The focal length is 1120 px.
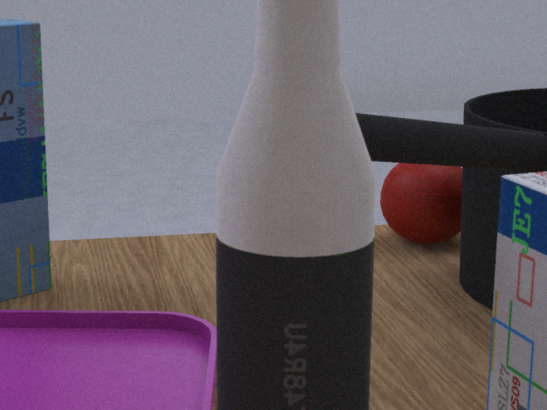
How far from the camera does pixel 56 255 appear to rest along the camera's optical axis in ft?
2.565

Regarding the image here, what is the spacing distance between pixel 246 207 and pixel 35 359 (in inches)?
9.43

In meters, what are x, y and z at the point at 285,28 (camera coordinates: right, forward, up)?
(0.004, 0.391, 0.062)

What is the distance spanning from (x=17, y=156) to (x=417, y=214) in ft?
0.929

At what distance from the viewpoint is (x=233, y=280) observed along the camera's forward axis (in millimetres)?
409

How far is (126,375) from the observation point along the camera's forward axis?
0.571 m

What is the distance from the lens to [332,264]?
39.9 centimetres

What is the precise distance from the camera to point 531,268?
476mm

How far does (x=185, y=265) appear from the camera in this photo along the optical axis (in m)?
0.761

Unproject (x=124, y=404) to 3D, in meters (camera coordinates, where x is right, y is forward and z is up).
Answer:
(-0.072, 0.537, -0.097)

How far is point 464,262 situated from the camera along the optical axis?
2.336ft

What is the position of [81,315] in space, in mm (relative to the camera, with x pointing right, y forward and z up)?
(-109, 634, -63)

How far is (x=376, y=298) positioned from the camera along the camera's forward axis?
27.51 inches

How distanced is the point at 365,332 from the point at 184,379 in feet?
0.568

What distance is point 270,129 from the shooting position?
0.394 metres

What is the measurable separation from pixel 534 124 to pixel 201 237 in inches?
9.99

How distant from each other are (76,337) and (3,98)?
15.1 cm
